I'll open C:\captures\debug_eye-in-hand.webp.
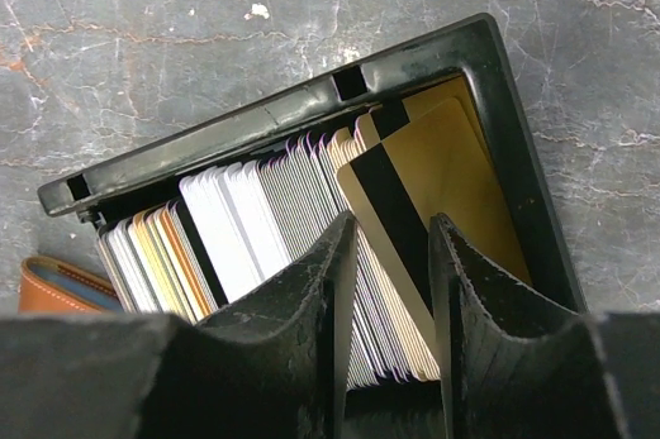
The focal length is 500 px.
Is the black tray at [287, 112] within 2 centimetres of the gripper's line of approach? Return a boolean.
False

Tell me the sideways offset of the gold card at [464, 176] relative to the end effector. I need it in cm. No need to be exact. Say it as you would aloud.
Right by two centimetres.

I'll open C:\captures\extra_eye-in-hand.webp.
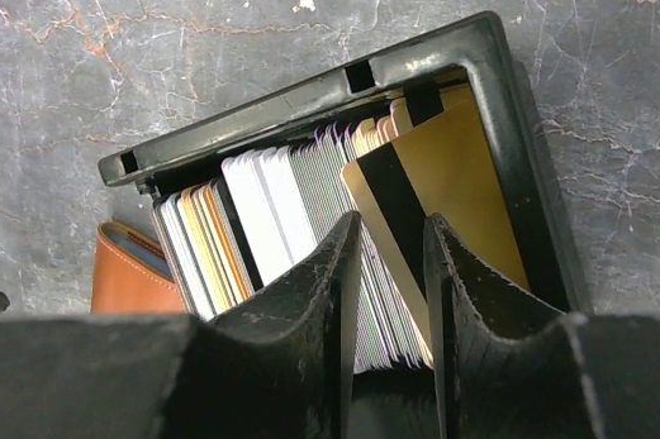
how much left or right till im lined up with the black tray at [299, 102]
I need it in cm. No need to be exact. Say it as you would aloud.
Left by two centimetres.

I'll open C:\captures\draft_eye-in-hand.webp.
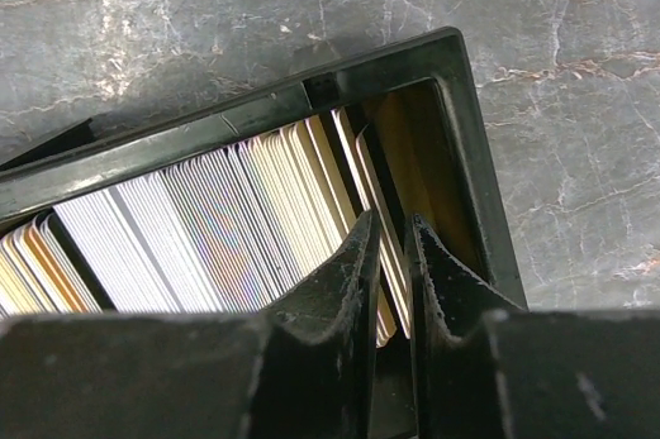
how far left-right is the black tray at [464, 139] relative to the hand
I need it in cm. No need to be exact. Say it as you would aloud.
Right by two centimetres.

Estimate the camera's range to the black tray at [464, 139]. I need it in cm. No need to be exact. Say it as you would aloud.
Fourteen centimetres.

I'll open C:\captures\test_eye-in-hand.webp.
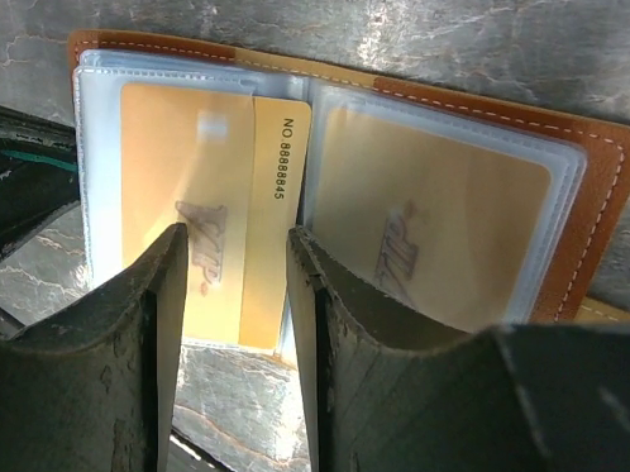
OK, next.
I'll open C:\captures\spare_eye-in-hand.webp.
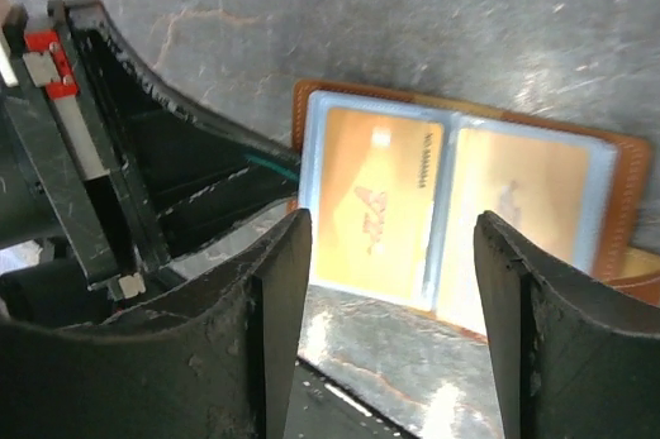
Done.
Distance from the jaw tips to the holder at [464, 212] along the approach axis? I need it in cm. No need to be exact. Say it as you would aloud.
Four centimetres.

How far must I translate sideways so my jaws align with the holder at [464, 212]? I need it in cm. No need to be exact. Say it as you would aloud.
Right by three centimetres.

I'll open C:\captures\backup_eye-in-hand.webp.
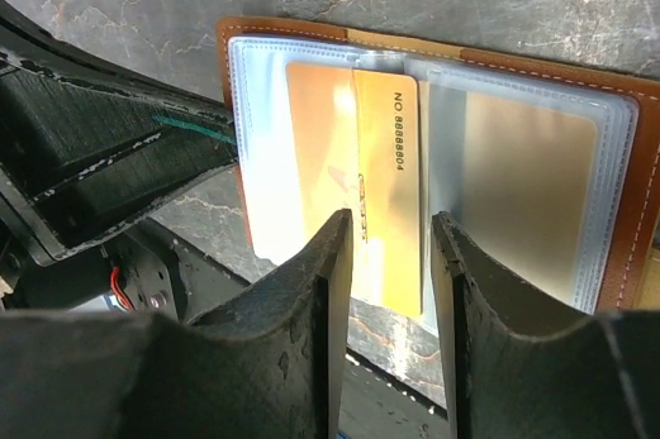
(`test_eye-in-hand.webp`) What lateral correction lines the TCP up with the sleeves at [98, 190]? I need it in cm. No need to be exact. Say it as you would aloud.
Left by four centimetres.

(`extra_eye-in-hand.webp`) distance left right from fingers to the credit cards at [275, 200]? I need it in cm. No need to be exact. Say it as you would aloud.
Left by four centimetres.

